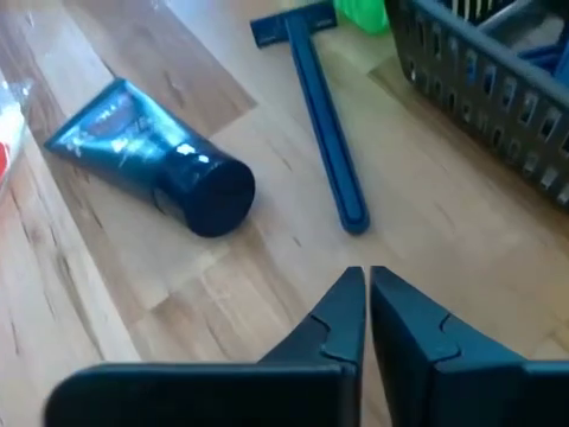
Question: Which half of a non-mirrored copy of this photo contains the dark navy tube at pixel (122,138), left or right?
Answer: left

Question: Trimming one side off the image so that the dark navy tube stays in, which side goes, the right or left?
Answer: right

